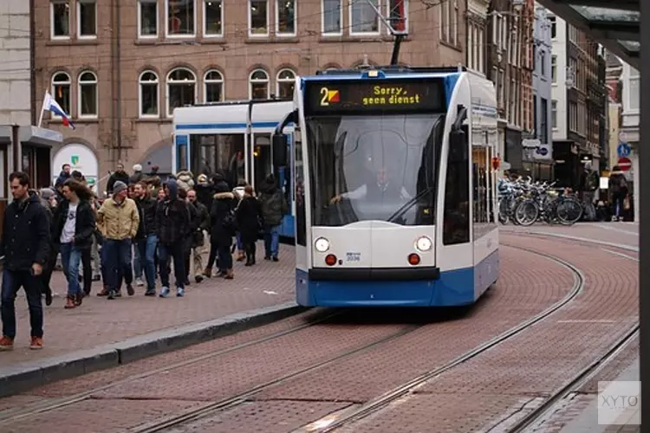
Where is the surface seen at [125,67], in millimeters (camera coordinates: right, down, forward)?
(-8658, -6479, 60688)

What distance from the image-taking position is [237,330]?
18.3 meters

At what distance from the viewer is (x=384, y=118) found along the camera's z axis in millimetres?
18109

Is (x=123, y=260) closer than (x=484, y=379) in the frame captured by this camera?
No

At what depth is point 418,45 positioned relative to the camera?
60750mm

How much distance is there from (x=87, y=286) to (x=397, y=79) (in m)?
6.53

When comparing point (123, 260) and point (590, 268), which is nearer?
point (123, 260)

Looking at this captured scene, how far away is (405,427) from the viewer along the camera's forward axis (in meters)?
10.6

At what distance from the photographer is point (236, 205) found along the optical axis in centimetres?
2936

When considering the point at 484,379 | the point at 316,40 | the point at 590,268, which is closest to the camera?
the point at 484,379

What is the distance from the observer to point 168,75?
60.8 metres

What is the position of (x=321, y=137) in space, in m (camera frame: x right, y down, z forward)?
(-0.05, -1.03, 18.11)

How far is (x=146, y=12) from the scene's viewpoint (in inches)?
2399

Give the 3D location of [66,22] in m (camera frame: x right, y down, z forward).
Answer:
(-11.29, -8.45, 61.09)

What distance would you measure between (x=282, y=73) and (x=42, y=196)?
126 feet

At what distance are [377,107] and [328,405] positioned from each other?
7.08m

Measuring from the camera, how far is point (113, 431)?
10.6 meters

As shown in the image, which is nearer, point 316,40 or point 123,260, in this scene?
point 123,260

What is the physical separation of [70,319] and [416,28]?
4346 cm

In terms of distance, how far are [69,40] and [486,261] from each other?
43.6 metres

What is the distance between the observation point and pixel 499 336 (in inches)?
656

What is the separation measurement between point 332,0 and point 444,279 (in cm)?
4410

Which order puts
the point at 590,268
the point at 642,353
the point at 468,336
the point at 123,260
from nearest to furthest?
1. the point at 642,353
2. the point at 468,336
3. the point at 123,260
4. the point at 590,268
